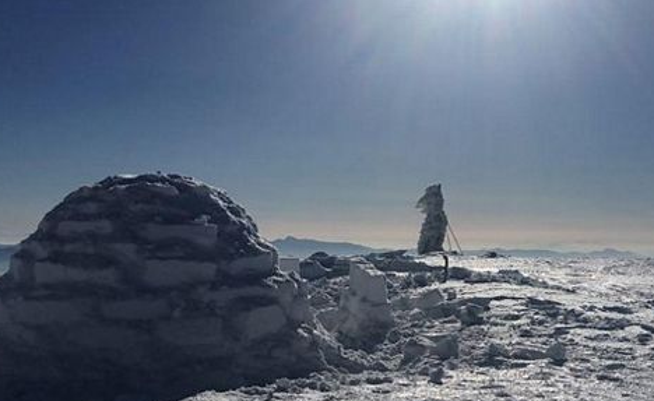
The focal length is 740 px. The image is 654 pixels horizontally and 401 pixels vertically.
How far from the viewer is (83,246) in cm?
1006

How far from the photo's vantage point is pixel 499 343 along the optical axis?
11.8 meters

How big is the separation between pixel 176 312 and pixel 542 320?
741 cm

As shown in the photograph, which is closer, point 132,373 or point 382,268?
point 132,373

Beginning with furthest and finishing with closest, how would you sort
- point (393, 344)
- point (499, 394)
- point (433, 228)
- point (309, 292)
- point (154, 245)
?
point (433, 228) → point (309, 292) → point (393, 344) → point (154, 245) → point (499, 394)

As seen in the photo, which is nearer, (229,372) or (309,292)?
(229,372)

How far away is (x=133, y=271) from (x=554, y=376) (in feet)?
19.0

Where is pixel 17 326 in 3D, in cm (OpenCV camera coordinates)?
(-386, 159, 960)

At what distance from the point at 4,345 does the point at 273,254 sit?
375 cm

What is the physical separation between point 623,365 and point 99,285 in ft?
24.4

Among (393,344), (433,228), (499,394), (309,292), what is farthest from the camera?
(433,228)

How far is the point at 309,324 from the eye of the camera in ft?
35.7

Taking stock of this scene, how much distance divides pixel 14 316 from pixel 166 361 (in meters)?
2.01

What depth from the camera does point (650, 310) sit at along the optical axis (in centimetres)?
1595

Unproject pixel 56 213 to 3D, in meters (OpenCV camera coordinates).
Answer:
(-3.73, 0.19, 10.62)

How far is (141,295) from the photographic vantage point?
9.75 m

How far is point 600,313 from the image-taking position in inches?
591

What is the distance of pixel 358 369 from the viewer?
10494mm

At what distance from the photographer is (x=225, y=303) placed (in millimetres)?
10030

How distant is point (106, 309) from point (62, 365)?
33.2 inches

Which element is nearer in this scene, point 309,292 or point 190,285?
point 190,285

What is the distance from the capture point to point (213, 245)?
1056 cm

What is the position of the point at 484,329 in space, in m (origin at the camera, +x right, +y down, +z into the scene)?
(2.84, 2.33, 13.03)
